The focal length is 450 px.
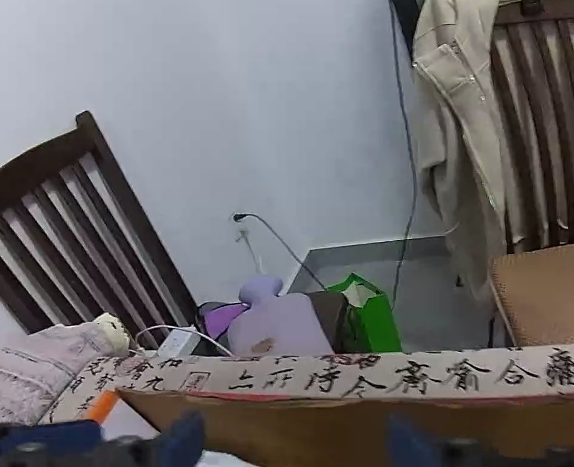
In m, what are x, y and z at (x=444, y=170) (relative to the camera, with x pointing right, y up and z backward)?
(0.299, 0.129, -0.826)

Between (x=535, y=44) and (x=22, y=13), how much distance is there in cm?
101.0

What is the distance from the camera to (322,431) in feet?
0.613

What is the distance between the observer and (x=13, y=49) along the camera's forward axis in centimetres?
73.5

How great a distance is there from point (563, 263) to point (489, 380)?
61.9 cm

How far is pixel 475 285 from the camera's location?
3.067ft

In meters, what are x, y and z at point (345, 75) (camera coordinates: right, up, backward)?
(0.183, 0.513, -1.378)

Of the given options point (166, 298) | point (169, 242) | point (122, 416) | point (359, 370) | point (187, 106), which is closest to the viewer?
point (122, 416)

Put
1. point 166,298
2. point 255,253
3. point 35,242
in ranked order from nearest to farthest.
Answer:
point 35,242
point 166,298
point 255,253

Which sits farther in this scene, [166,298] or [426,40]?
[166,298]

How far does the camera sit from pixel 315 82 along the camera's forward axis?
4.616 ft

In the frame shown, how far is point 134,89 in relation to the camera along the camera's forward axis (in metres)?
1.041

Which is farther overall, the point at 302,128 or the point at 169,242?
the point at 302,128

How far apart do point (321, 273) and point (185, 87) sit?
0.815 m

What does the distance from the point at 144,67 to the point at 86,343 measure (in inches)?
34.04

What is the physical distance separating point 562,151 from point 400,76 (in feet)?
2.270

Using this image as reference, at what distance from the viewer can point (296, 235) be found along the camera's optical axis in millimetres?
1658

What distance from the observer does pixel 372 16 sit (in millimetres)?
1278

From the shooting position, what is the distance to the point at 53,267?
0.748 metres

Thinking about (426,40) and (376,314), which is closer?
(426,40)

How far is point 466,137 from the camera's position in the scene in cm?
74.8

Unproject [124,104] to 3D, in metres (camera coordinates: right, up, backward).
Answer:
(-0.385, 0.320, -1.002)

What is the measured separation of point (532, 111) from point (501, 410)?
0.765 m
